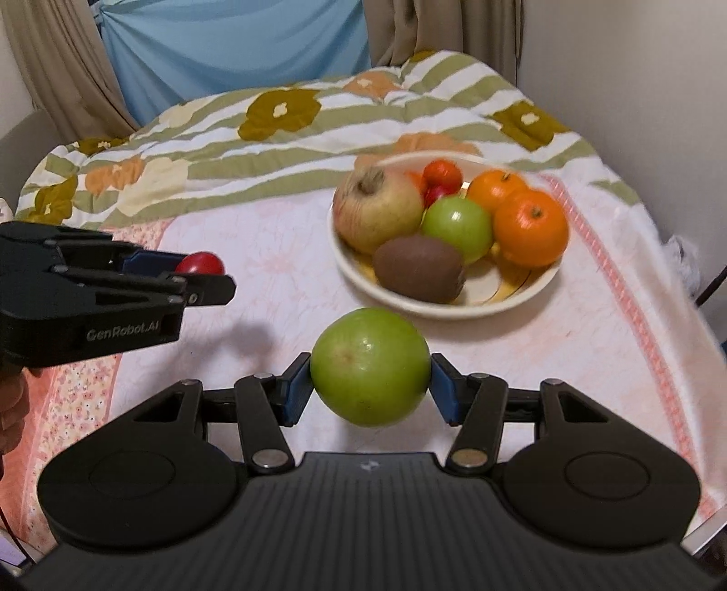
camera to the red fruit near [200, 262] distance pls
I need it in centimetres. 18.6 centimetres
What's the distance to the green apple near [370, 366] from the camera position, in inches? 4.6 inches
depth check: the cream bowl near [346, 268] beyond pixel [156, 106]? no
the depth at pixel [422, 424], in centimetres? 20.2 centimetres
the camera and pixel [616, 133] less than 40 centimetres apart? no
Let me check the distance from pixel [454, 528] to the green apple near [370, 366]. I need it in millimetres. 79 millimetres
